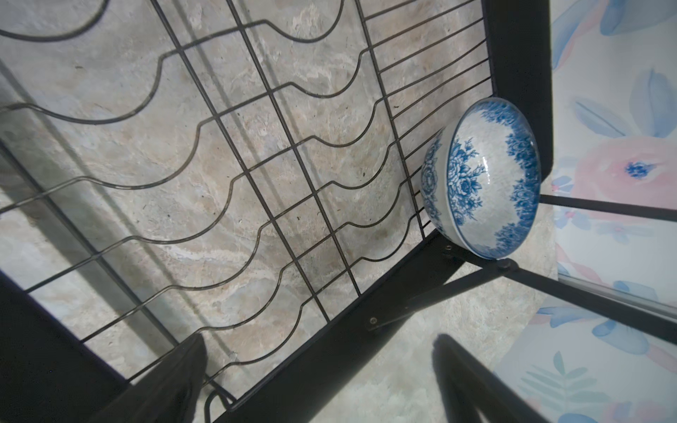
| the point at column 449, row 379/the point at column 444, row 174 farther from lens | point at column 444, row 174 |
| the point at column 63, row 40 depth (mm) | 123 |
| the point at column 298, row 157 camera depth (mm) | 186 |
